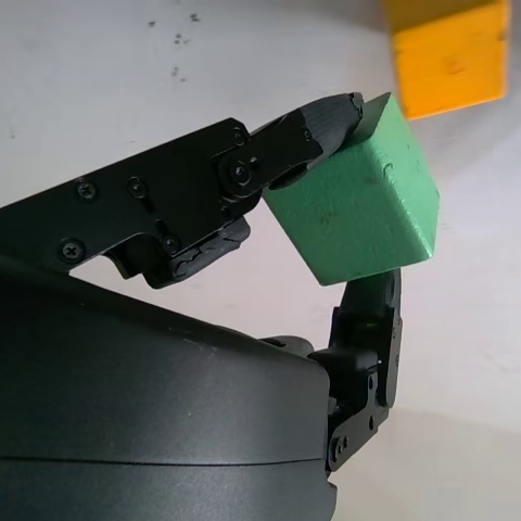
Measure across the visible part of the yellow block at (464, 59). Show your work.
Real size ≈ 5.0 cm
Endpoints: (394, 59), (507, 59)
Size in pixels = 507 - 394 = 113 px
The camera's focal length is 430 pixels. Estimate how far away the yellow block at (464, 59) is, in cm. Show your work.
Depth = focal length * real size / size in pixels = 430 * 5.0 / 113 = 19.0 cm
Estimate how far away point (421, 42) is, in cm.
18.7
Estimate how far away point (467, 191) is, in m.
0.361
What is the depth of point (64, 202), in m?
0.073
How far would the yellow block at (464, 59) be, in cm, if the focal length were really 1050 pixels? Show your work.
Depth = focal length * real size / size in pixels = 1050 * 5.0 / 113 = 46.5 cm
